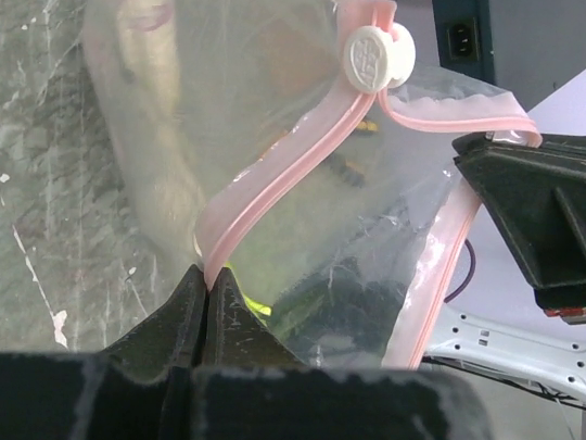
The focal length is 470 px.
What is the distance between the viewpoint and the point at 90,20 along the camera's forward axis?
15.16 inches

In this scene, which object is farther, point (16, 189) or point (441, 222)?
point (16, 189)

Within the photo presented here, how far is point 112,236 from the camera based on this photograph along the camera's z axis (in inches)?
16.32

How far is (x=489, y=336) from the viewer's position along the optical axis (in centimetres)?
53.8

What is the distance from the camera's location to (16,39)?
344 mm

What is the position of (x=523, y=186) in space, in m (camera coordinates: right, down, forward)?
(0.083, -0.012, 0.182)

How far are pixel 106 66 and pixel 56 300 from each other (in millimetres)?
204

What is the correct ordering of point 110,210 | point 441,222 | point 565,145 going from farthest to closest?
point 110,210 → point 441,222 → point 565,145

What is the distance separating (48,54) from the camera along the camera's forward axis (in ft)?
1.193

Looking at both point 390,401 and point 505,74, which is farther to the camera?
point 505,74

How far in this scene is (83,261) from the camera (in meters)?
0.392

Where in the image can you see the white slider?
[376,57]

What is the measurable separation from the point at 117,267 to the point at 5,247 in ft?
0.336

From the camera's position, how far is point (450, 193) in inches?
8.10

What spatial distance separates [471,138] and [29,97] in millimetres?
334

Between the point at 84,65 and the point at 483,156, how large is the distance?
0.348 m

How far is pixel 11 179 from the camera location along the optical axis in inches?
13.53

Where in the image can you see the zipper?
(284, 179)

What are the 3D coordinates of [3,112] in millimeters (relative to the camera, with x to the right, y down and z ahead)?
(-225, -84, 337)
